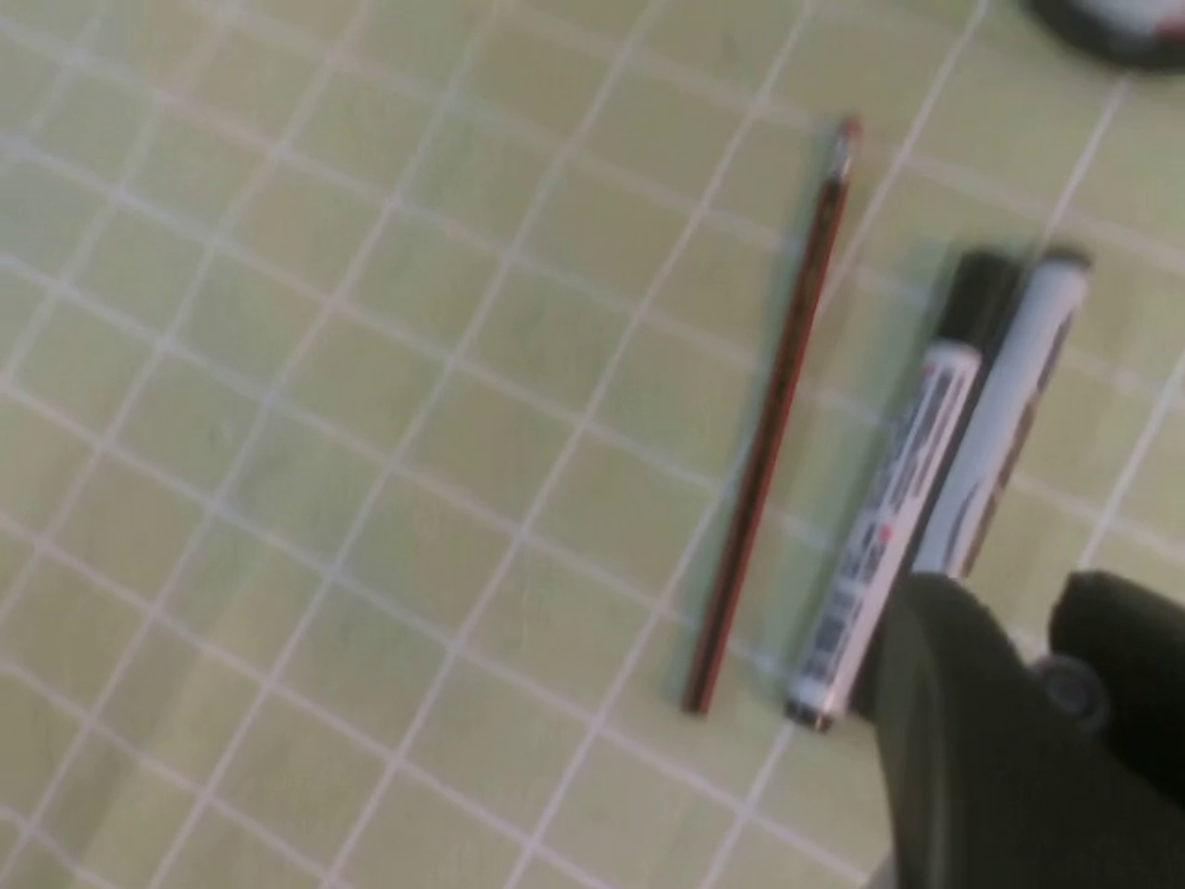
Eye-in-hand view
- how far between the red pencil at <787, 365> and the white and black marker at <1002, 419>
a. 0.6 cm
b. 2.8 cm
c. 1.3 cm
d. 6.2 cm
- d
